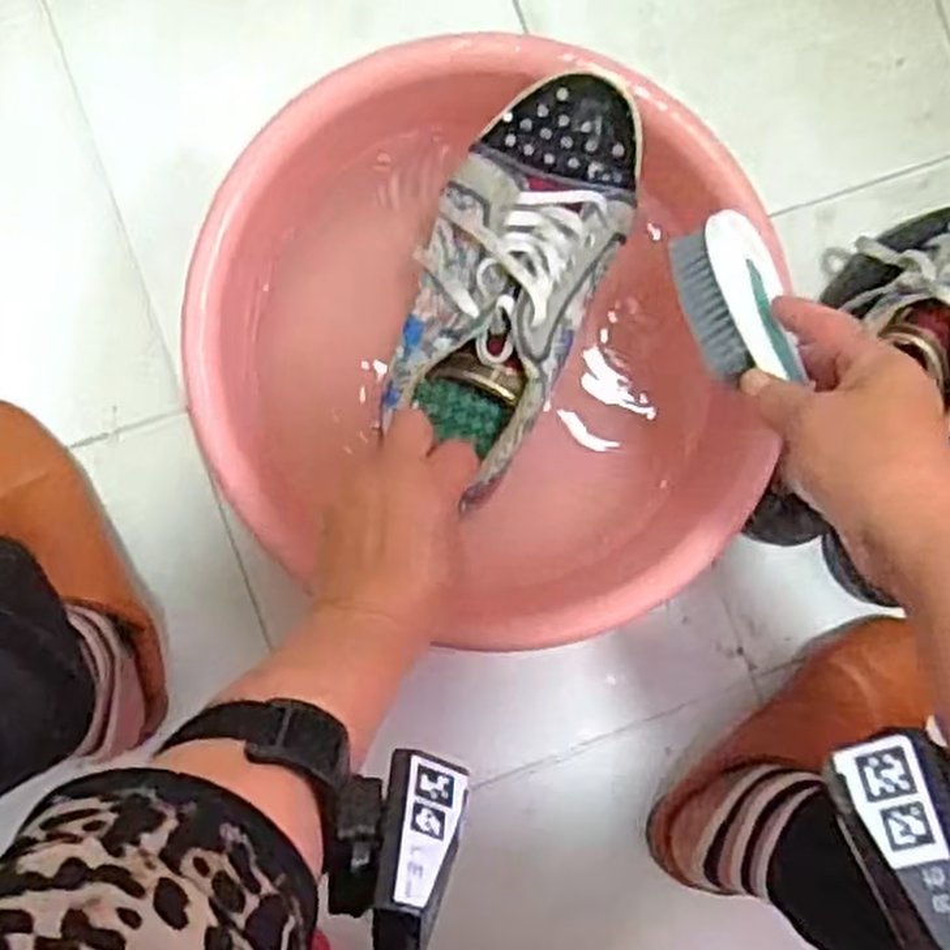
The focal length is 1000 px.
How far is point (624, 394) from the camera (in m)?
0.546
